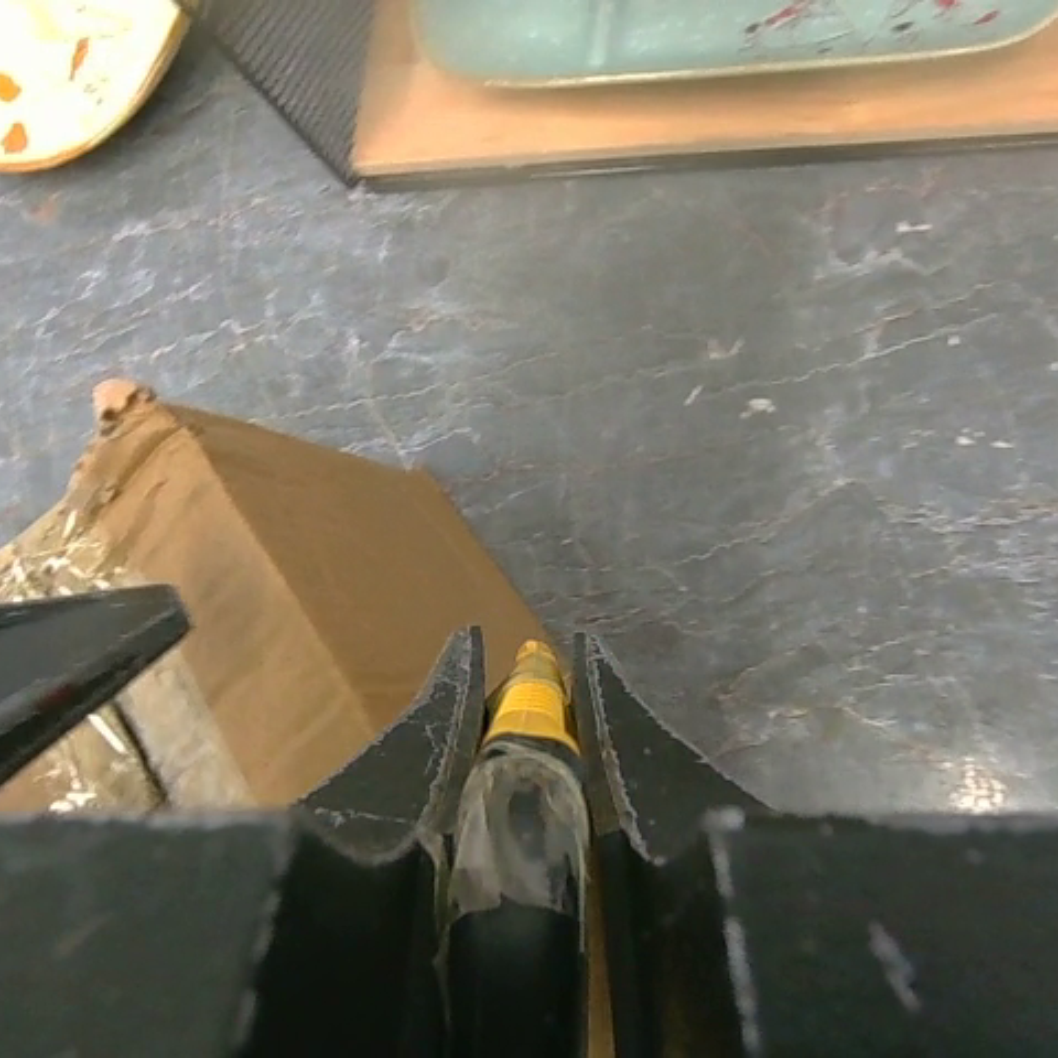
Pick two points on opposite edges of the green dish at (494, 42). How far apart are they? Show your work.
Real size ≈ 18.9 cm
Opposite edges: (419, 44), (1003, 44)
Apparent size = 1003 − 419 = 584 px
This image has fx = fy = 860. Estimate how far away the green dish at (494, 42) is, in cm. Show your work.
Depth = focal length × real size ÷ apparent size = 860 × 18.9 ÷ 584 = 27.8 cm
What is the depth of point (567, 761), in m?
0.092
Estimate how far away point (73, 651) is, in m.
0.129
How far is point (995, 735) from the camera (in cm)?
25.6
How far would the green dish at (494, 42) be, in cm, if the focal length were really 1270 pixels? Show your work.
Depth = focal length × real size ÷ apparent size = 1270 × 18.9 ÷ 584 = 41.1 cm
